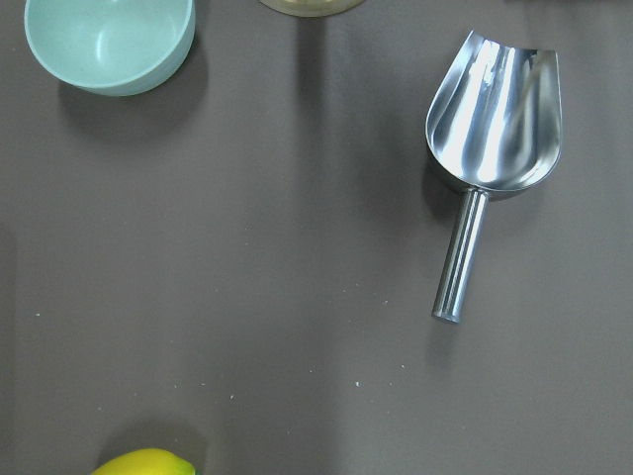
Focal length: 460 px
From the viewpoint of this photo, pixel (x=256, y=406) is 13.8 inches away.
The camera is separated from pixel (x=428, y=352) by 13.7 inches.
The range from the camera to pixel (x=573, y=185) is 14.1 inches.
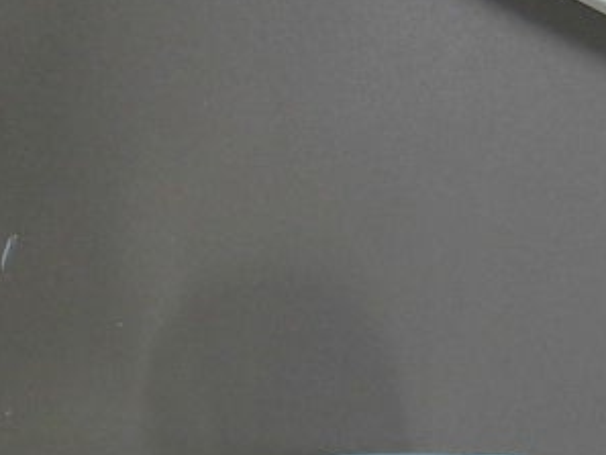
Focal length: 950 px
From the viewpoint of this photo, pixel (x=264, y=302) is 10.9 inches away.
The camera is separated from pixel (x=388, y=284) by 11.5 inches.
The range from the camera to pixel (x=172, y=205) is 10.7 inches.
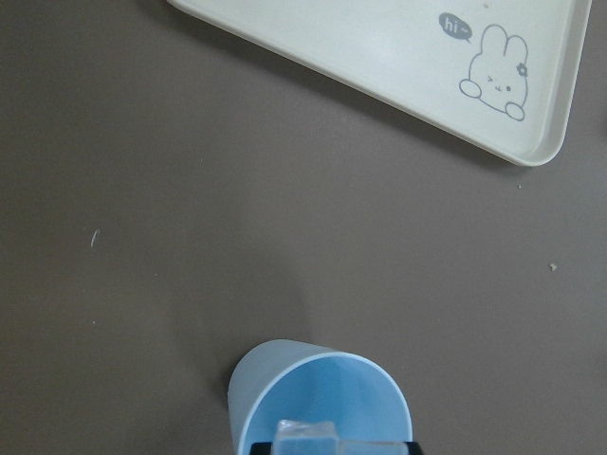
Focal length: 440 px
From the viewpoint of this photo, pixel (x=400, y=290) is 11.3 inches away.
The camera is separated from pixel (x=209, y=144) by 9.9 inches.
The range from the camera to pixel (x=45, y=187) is 8.8 inches.
